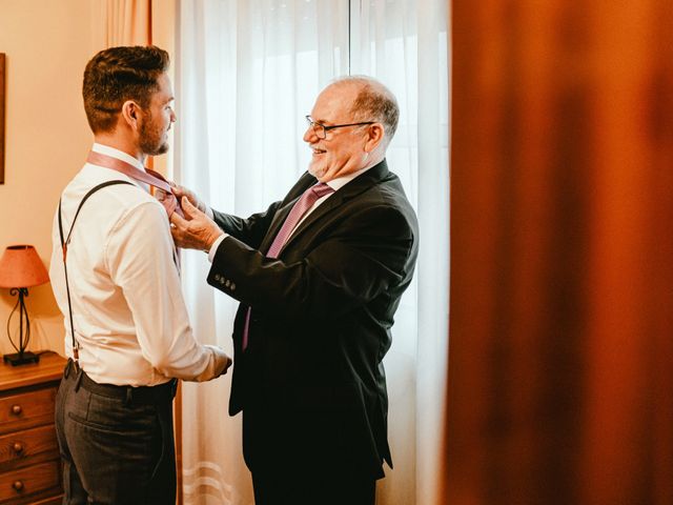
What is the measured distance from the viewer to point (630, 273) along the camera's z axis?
1193 mm

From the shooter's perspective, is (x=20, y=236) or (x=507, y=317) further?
(x=20, y=236)

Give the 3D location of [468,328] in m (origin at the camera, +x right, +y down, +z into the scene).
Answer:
(0.31, 0.18, 1.45)

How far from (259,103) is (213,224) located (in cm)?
88

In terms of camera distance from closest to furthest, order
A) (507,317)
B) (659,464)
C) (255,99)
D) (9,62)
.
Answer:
(659,464) → (507,317) → (255,99) → (9,62)

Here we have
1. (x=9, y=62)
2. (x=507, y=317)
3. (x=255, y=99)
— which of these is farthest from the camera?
(x=9, y=62)

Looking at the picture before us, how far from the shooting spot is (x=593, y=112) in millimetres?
1223

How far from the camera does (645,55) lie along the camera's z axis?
1147mm

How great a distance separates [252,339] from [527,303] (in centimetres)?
69

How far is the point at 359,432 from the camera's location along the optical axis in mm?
1521

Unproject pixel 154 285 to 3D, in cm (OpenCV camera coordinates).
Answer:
(-39, 7, 131)

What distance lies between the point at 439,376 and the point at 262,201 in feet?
3.03

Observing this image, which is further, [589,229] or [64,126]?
[64,126]

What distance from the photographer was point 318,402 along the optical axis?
151cm

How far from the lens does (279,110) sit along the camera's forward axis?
2.15m

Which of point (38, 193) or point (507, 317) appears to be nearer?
point (507, 317)

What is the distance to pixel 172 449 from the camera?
152 centimetres

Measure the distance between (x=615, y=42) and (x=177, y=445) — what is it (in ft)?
7.45

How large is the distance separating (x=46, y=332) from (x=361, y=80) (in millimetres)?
2150

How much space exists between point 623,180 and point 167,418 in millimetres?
1154

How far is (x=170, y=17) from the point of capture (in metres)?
2.53

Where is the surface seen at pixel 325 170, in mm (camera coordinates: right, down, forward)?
(-29, -213, 1603)

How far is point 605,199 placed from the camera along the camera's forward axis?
4.00ft
